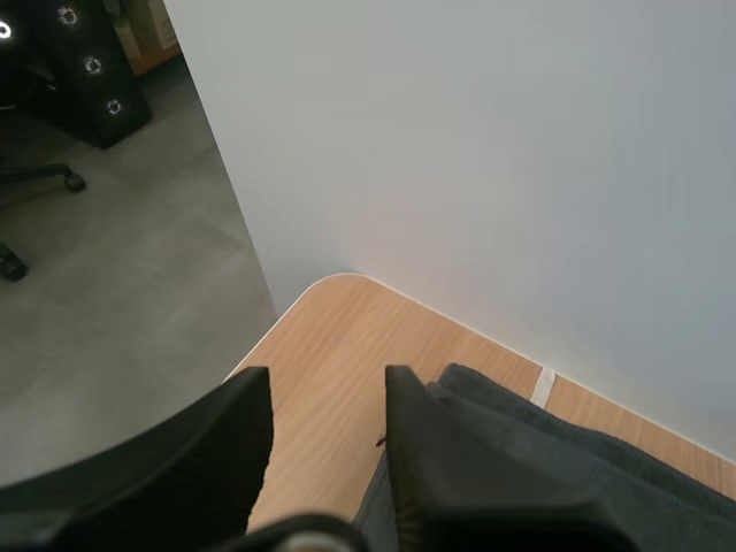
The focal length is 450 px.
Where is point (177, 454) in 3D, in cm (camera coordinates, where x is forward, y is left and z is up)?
(7.1, 3.2, -2.9)

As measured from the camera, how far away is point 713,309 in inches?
9.59

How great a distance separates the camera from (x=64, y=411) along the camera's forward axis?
1051mm

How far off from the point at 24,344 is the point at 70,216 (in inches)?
18.92

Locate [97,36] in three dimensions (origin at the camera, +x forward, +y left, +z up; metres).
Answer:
(1.525, 0.959, 0.817)

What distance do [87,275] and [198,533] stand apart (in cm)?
147.4

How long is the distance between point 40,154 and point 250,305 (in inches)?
44.71

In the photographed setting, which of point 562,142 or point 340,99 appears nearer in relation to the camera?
point 562,142

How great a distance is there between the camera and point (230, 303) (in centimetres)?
123.6

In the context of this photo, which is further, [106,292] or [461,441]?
[106,292]

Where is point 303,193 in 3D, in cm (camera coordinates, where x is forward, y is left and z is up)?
(38.6, 6.3, 6.9)

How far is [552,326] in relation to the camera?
32.7cm

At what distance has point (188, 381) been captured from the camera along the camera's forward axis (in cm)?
109.4

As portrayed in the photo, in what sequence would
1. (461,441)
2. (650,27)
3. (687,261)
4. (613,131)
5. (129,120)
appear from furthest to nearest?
(129,120) → (687,261) → (613,131) → (650,27) → (461,441)

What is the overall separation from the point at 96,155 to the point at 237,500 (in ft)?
6.299

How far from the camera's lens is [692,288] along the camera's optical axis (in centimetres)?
24.2

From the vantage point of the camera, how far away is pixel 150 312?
4.003ft

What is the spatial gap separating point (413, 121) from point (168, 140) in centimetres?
171.2

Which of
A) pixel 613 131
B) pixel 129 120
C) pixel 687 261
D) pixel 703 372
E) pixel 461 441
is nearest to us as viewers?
pixel 461 441

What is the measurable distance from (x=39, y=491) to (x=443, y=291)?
329 millimetres

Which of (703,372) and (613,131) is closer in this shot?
(613,131)

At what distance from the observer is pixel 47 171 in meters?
1.479

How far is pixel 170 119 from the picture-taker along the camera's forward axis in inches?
70.86
